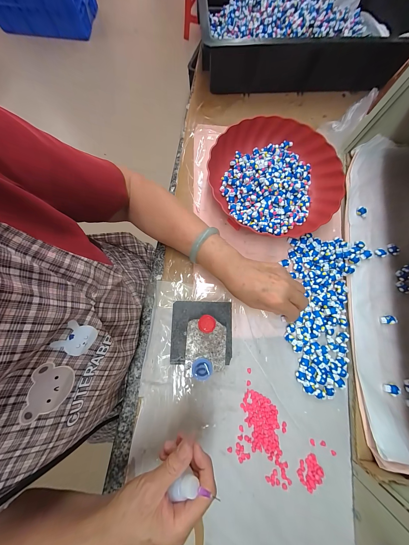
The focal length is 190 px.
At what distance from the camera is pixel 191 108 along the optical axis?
43.9cm

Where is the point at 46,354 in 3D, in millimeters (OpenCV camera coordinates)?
(-151, 78, 181)

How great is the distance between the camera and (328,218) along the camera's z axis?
32.7 centimetres

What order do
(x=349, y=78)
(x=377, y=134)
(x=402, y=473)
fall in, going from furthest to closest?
(x=349, y=78)
(x=377, y=134)
(x=402, y=473)

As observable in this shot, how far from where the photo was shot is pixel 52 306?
0.564 feet

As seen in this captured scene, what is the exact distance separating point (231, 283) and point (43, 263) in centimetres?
21.8

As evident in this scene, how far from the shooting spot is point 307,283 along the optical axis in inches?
13.32

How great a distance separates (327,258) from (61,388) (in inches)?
16.69

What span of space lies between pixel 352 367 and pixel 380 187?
0.353 m

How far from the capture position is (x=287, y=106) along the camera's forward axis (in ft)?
1.471

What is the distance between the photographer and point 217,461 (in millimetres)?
281

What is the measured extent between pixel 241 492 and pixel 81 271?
0.381 m

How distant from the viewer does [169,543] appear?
0.585 feet

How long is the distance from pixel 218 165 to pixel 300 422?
46.6 cm

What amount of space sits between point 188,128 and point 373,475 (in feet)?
2.175

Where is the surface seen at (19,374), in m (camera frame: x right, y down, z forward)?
(-0.163, 0.090, 0.167)

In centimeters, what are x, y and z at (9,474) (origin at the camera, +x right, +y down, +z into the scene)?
(-17.2, 17.9, 16.7)

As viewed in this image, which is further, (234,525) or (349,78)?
(349,78)

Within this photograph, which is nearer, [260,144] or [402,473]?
[402,473]

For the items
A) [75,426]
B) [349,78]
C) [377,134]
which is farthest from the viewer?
[349,78]

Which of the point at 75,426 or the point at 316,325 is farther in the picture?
the point at 316,325

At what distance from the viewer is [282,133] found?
38.5cm

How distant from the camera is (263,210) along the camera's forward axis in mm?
330
